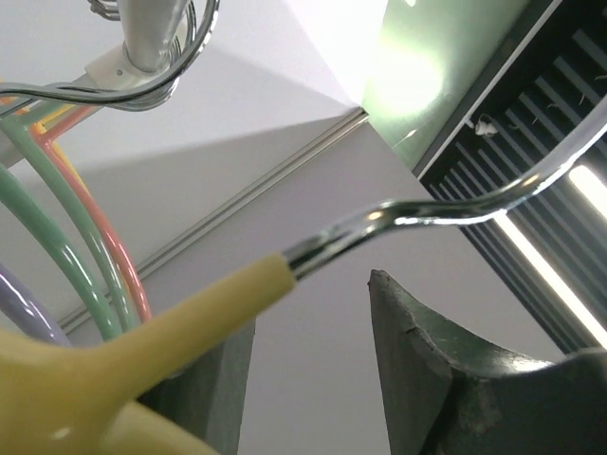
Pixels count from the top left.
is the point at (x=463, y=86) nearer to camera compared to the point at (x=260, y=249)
no

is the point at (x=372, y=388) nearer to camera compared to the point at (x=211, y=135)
no

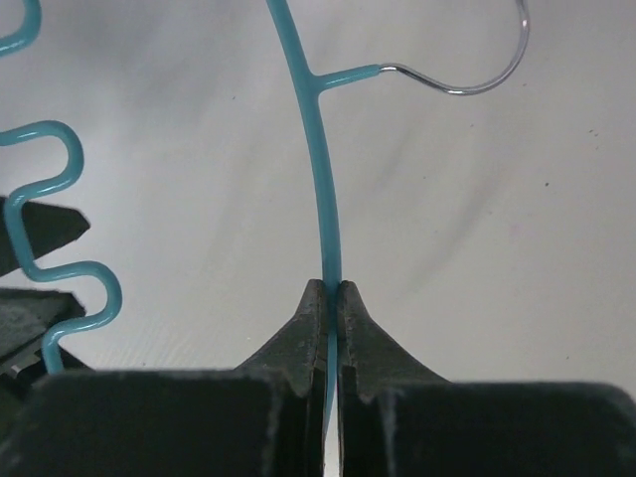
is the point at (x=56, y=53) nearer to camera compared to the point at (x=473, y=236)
no

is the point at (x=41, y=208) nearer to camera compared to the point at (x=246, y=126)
yes

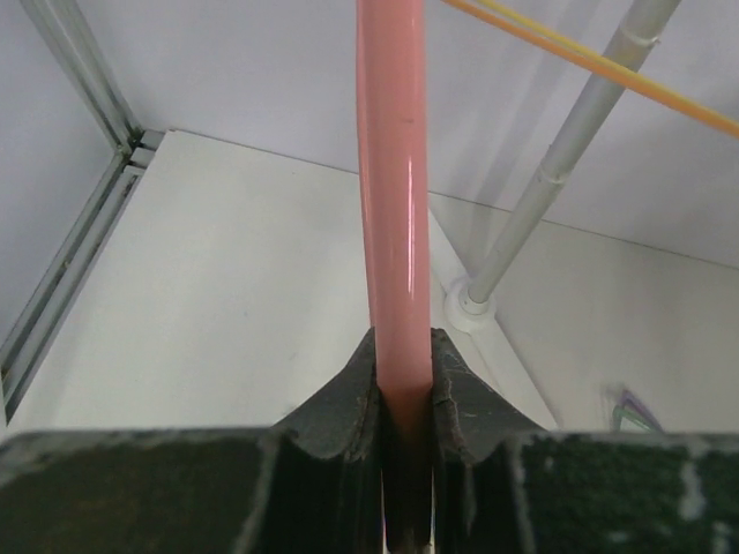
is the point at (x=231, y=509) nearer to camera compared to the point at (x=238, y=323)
yes

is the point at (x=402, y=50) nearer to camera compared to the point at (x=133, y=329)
yes

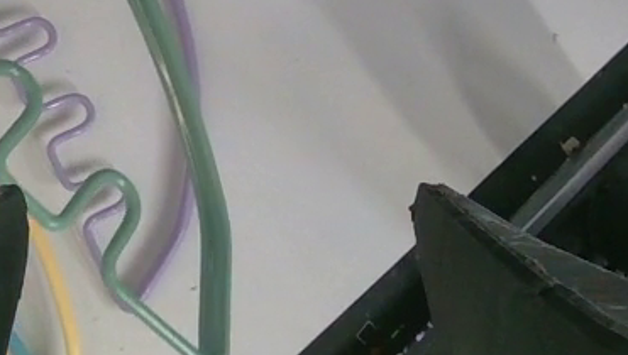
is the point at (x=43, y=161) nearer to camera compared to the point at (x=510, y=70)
yes

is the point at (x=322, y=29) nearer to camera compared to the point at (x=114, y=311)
no

